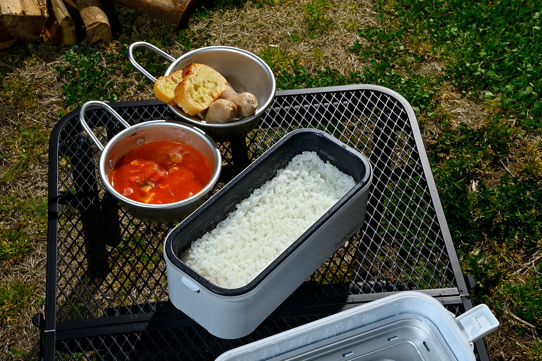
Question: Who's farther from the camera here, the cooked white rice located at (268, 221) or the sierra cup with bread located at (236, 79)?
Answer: the sierra cup with bread

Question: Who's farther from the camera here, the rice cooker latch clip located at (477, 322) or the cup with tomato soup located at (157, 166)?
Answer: the cup with tomato soup

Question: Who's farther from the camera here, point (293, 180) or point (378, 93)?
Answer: point (378, 93)

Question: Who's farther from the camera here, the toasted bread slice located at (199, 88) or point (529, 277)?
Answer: point (529, 277)

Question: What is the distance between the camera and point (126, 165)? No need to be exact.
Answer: 0.80 m

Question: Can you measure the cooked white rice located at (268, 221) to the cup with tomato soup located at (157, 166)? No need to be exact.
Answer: 0.14 m

